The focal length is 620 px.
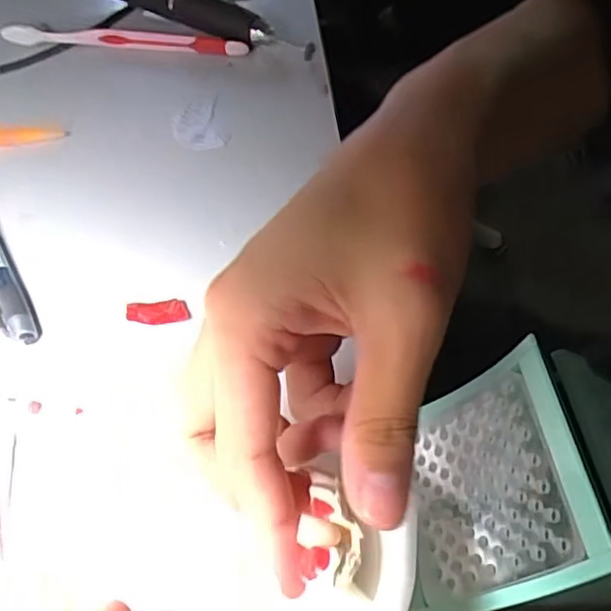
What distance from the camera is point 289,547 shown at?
0.17 metres

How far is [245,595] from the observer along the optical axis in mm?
215

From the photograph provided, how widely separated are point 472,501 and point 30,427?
18.6 centimetres

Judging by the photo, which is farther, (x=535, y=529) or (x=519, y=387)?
(x=519, y=387)

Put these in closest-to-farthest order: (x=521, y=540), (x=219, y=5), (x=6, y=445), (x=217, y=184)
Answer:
(x=521, y=540), (x=6, y=445), (x=217, y=184), (x=219, y=5)

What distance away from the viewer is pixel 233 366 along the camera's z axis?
0.556 feet

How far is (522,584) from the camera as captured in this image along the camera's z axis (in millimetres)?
183

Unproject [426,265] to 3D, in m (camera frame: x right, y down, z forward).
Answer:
(0.033, -0.011, 0.168)

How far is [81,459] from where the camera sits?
0.856ft

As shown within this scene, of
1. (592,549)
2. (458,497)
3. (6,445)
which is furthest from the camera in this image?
(6,445)

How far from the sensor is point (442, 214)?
17.5 cm

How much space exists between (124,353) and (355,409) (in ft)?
0.48

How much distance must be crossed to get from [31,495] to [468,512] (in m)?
0.17

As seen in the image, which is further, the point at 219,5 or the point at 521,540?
the point at 219,5

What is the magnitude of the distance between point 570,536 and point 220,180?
27.1 cm

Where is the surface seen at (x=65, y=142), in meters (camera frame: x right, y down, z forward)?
(-0.145, -0.099, 0.381)

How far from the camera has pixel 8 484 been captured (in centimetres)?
25.7

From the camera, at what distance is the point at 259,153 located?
0.38 metres

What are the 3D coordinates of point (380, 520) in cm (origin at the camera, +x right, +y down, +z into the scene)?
(2.1, 6.0, 16.8)

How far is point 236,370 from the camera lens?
0.17 meters

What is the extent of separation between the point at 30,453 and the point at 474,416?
0.18 m

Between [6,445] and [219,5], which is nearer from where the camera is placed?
[6,445]

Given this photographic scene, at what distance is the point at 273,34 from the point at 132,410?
0.902 feet
